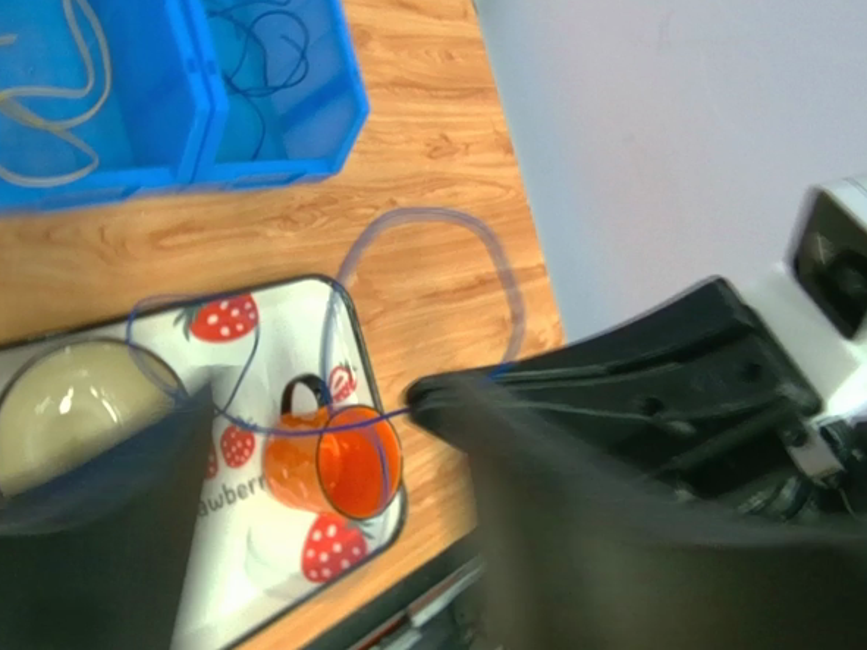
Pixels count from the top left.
Question: Would a move to the left bring the gripper in line with the tray at pixel 248,583?
Answer: yes

Question: fingertips to the tray at pixel 248,583, forward component along the gripper's axis only?
Answer: 7.0 centimetres

Question: From the tips of the fingers, how far forward along the approach axis is the orange mug at pixel 344,484?
Answer: 13.6 centimetres

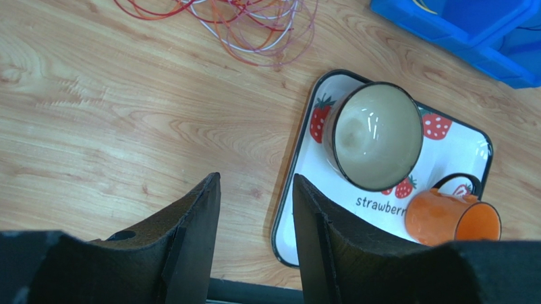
Question: Would a move to the left bring the gripper in line with the orange mug at pixel 446,218?
Answer: no

Question: fingertips to the orange mug at pixel 446,218, forward component along the gripper's axis only?
Answer: 9.1 centimetres

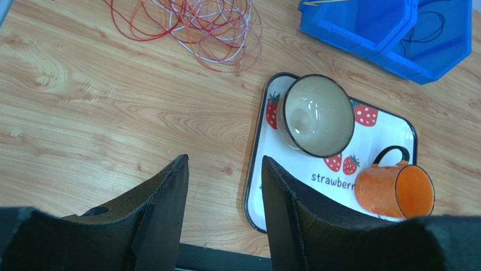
Question: Would a move to the left bring the gripper in line with the orange mug at pixel 393,188?
Answer: no

Question: fingertips to the orange mug at pixel 393,188, forward component along the gripper's axis only?
Answer: 10.7 centimetres

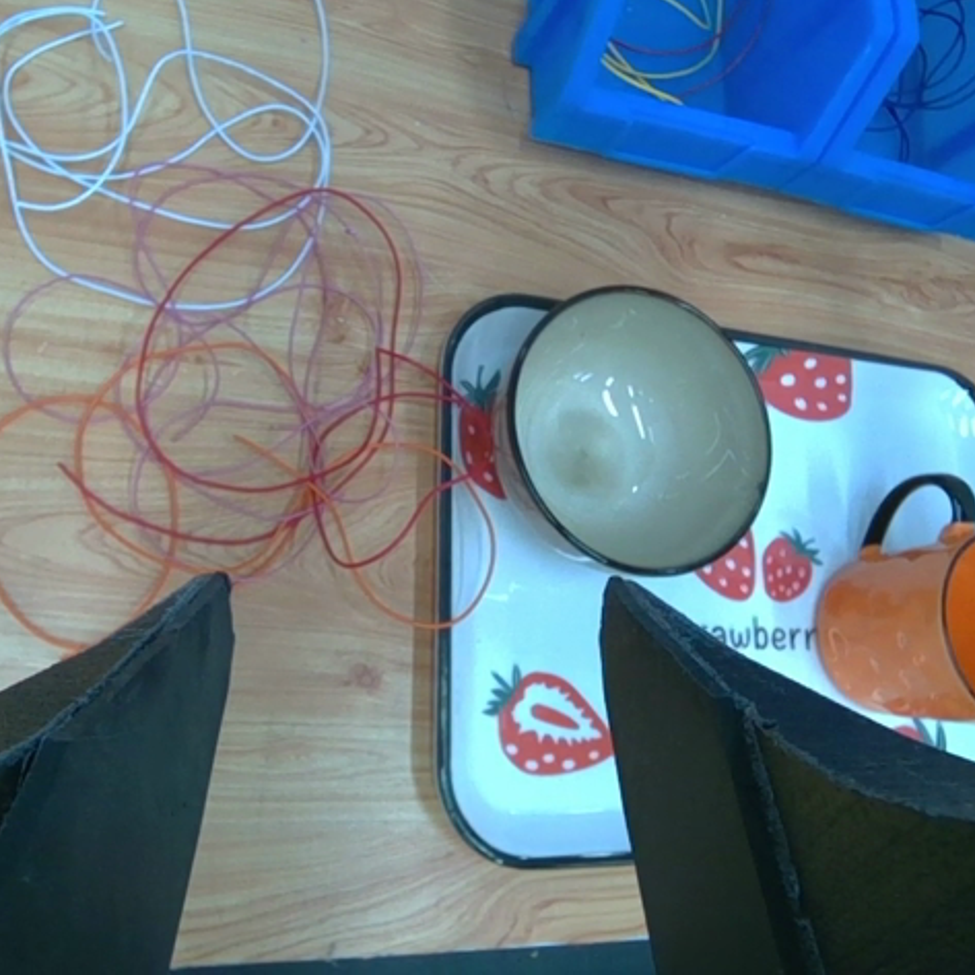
Question: Would a move to the left bring the gripper in line with the tray at pixel 532,798?
Answer: no

Question: fingertips to the tray at pixel 532,798, forward component along the gripper's axis only?
Answer: 6.9 centimetres

